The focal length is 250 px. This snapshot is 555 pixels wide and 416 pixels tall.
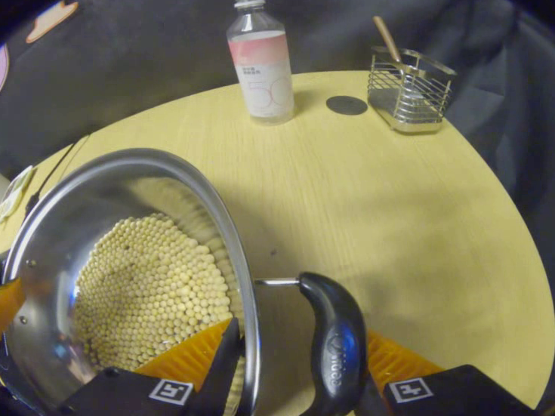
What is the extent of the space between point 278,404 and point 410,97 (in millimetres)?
351

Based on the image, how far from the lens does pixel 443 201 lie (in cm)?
20.0

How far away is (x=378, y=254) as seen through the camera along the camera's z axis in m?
0.178

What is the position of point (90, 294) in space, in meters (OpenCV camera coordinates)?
(-0.195, 0.094, 0.179)

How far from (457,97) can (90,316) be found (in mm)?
792

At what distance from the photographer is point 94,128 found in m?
0.377

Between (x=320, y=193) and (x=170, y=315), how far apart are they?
7.07 inches

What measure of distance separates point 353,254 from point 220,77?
1.292 ft

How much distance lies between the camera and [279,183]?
231 millimetres

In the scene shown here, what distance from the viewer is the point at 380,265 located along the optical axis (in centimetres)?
17.2

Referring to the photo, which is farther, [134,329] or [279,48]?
[279,48]

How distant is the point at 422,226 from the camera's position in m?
0.187

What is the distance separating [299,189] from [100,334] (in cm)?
25.7

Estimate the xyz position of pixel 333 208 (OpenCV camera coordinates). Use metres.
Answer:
(0.049, 0.000, 0.208)

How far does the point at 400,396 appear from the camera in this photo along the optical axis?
0.155 ft

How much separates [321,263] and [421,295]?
88 mm

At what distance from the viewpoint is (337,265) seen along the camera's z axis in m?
0.177

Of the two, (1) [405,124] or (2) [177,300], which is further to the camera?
(1) [405,124]

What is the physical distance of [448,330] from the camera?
0.130 m

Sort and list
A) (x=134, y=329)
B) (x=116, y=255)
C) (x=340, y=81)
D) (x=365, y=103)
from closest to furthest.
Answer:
(x=134, y=329) < (x=116, y=255) < (x=365, y=103) < (x=340, y=81)

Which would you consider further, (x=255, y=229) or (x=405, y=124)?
(x=405, y=124)

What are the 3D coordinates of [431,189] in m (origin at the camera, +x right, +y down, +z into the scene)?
(0.156, -0.024, 0.209)

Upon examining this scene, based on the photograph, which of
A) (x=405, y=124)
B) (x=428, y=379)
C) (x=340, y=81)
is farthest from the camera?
(x=340, y=81)
